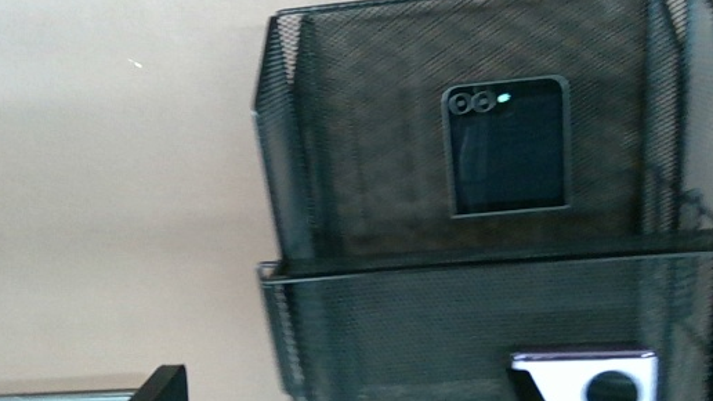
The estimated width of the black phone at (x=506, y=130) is 0.071 m.
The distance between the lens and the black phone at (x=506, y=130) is 0.316 m.
